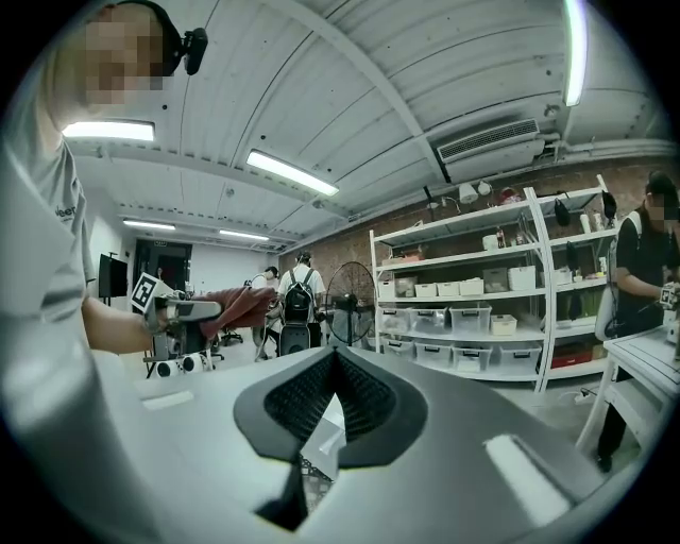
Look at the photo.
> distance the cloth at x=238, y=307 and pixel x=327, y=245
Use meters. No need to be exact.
about 3.8 m
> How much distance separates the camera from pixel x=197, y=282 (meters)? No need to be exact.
about 4.1 m
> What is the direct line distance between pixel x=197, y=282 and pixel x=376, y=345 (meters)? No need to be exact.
about 5.5 m
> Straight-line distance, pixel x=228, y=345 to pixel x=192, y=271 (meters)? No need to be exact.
about 3.0 m
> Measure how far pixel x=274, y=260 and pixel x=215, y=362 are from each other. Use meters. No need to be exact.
about 4.2 m
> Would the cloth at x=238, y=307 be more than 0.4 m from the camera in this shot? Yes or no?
no
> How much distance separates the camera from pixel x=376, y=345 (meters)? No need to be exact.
about 2.1 m
